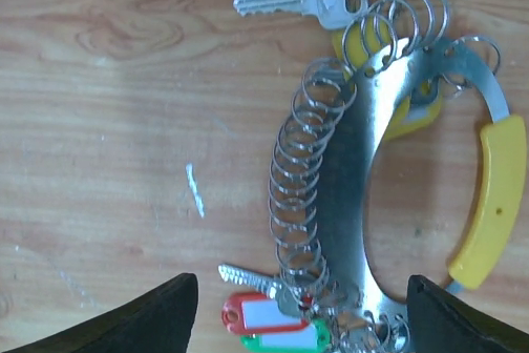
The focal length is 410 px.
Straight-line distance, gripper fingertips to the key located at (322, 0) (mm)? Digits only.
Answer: 111
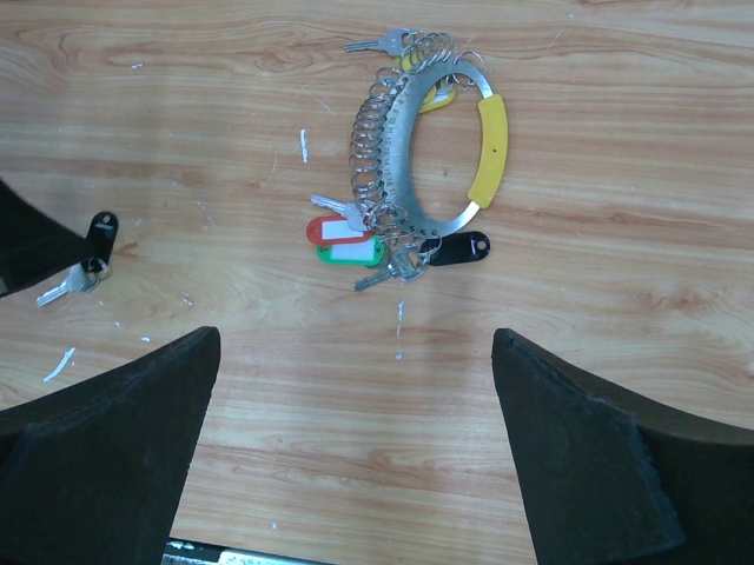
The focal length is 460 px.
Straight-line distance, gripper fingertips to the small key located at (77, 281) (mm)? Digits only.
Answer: 301
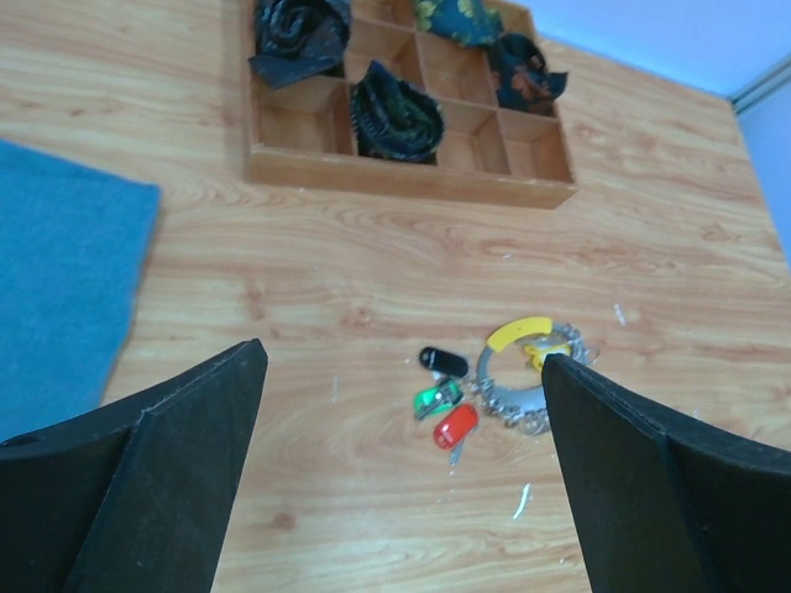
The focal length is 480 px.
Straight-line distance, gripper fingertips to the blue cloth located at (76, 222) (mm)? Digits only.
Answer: 305
